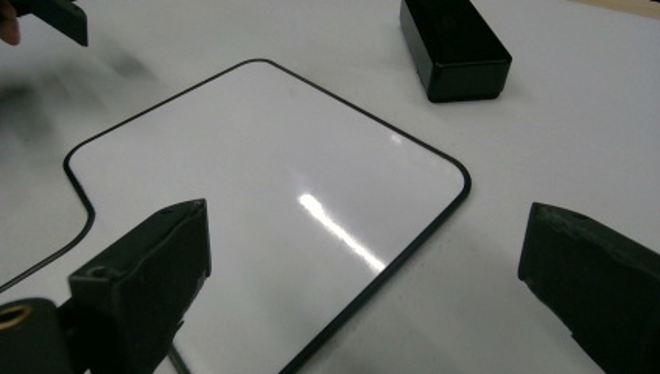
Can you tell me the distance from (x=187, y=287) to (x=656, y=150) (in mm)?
238

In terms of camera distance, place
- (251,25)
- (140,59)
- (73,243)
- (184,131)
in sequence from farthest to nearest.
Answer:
(251,25) > (140,59) > (184,131) > (73,243)

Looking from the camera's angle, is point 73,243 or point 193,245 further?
point 73,243

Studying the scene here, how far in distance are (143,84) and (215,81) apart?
0.07 meters

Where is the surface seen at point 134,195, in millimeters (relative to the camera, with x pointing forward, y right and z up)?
(190, -110, -5)

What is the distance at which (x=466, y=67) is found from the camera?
206 mm

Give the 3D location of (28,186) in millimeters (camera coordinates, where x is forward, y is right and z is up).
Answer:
(209, -187, 0)

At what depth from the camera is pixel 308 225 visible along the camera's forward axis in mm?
166

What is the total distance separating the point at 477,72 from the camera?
0.683 feet

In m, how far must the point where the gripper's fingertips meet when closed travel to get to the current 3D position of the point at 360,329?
0.05

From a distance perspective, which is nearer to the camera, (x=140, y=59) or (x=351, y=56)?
(x=351, y=56)

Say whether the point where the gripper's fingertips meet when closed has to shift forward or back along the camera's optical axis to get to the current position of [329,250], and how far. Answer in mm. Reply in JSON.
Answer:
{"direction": "forward", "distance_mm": 43}

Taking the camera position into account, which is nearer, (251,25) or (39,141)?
(39,141)

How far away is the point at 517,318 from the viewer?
132 millimetres

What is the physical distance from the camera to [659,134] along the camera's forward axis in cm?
19.0

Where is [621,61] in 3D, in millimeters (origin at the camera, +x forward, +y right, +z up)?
(237, 206, 88)

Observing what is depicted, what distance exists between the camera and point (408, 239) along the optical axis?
155mm

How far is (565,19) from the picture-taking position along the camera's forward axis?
11.09 inches

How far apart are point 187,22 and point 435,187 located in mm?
319

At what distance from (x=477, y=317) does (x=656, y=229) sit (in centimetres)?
9.6

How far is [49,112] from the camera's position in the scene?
0.26 metres

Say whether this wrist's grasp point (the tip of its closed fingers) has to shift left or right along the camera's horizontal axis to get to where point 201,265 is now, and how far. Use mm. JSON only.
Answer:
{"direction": "left", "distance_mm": 40}

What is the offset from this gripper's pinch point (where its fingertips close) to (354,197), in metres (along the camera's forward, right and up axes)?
(0.062, 0.004, 0.001)

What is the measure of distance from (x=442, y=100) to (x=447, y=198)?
0.278 feet

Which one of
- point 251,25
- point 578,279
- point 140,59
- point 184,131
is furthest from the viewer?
point 251,25

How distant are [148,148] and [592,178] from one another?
256 millimetres

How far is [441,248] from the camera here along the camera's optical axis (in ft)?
0.51
